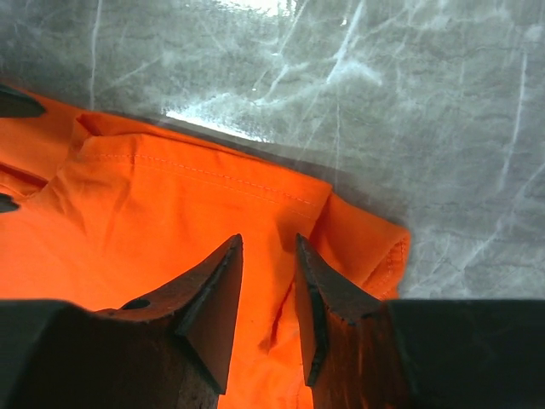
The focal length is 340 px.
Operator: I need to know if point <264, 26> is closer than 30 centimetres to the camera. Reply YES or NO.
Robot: YES
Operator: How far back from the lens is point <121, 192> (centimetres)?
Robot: 19.2 centimetres
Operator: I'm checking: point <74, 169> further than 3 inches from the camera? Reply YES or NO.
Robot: YES
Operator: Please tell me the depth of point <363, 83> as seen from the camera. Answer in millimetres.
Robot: 146 millimetres
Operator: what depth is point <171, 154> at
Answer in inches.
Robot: 6.9 inches
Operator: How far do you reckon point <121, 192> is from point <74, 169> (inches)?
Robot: 1.3 inches
